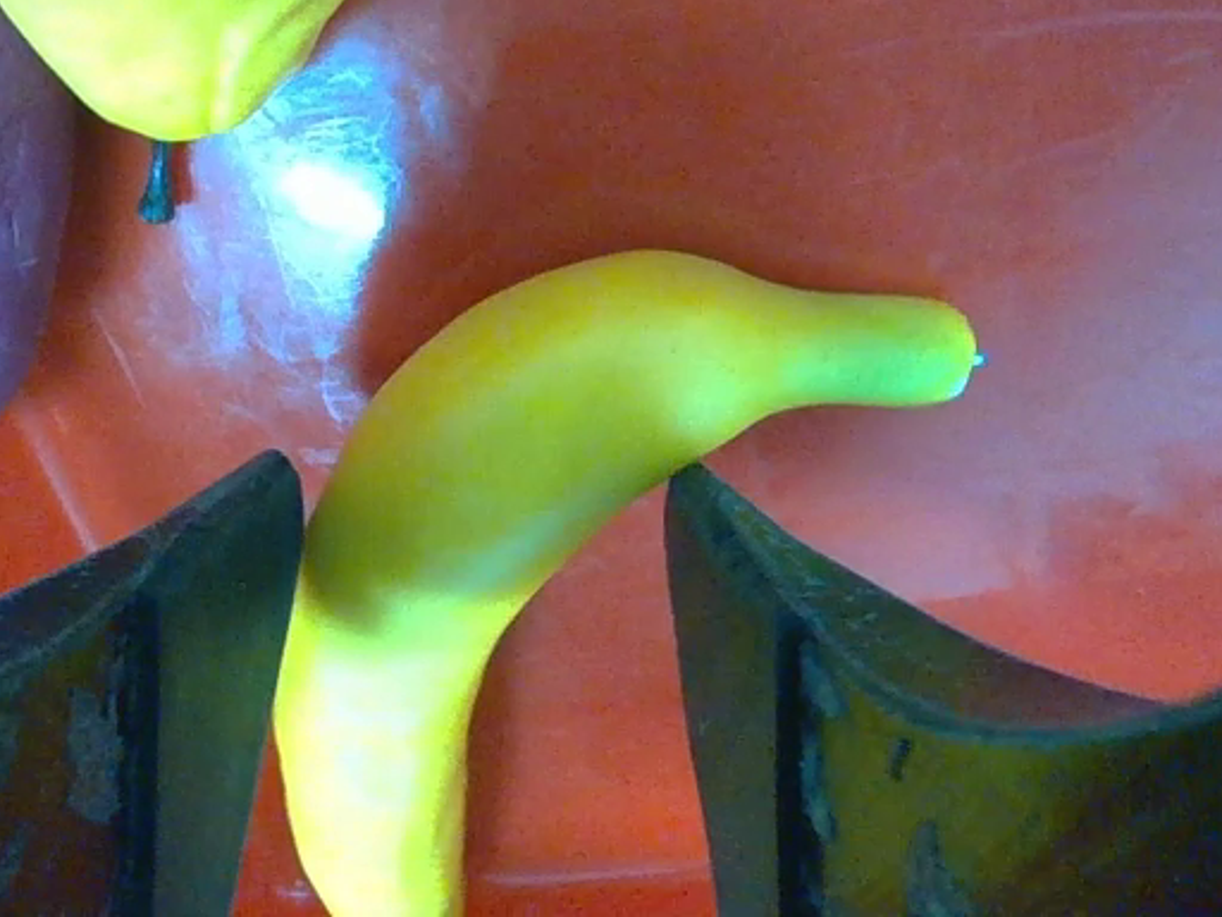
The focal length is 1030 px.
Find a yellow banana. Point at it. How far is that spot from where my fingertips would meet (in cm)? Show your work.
Where the fingertips would meet: pixel (480, 471), depth ≈ 14.9 cm
Yellow banana: pixel (619, 361), depth ≈ 12.9 cm
Forward = object depth − fingertip depth = 12.9 − 14.9 = -2.0 cm
Right of the fingertips ≈ 1.8 cm
Down from the fingertips ≈ -1.6 cm
Straight-line distance = √(forward² + right² + down²) = √((-2.0)² + 1.8² + (-1.6)²) = 3.1 cm
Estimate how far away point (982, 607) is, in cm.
17.4
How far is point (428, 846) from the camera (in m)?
0.167
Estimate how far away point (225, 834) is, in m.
0.111
